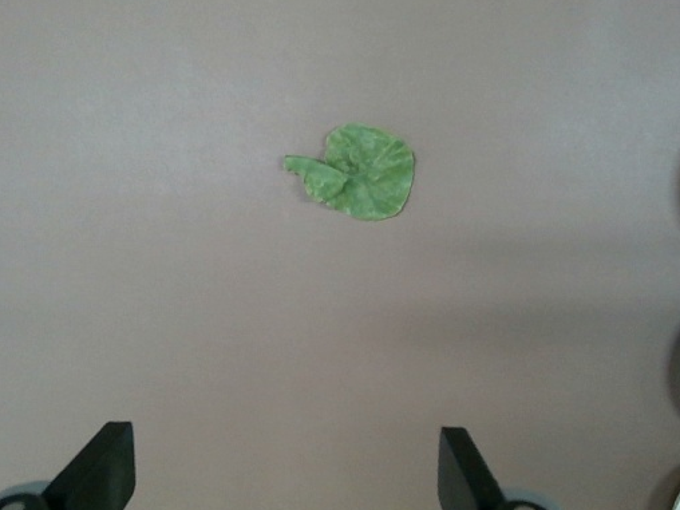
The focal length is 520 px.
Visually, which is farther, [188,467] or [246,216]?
[188,467]

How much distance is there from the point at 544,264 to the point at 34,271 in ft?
2.011

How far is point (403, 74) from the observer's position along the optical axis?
0.582 m

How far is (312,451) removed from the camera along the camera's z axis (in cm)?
64.8

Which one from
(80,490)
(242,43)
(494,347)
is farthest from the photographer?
(494,347)

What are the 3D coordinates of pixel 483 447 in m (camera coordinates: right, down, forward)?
(0.177, 0.238, 0.645)

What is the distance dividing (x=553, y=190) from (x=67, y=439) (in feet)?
2.208

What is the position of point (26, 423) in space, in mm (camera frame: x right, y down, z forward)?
(-405, 218, 648)

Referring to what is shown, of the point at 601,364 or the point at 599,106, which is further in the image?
the point at 601,364

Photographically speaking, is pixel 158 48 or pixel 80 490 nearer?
pixel 80 490

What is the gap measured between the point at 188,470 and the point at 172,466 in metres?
0.021

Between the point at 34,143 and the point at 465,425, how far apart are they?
0.620 meters

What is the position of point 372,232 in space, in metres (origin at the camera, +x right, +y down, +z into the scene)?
(0.038, -0.027, 0.608)

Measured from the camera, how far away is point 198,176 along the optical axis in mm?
601

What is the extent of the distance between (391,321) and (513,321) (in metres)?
0.144

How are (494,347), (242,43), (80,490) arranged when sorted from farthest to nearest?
(494,347)
(242,43)
(80,490)

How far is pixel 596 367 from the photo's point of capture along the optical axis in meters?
0.629

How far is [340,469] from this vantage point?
0.651 meters

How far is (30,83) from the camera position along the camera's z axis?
1.928 ft

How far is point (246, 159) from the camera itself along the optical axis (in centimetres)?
59.8

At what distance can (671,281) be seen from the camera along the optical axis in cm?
61.3

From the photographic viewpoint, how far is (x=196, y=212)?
0.607 metres

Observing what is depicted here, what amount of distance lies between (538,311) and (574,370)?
8.6cm
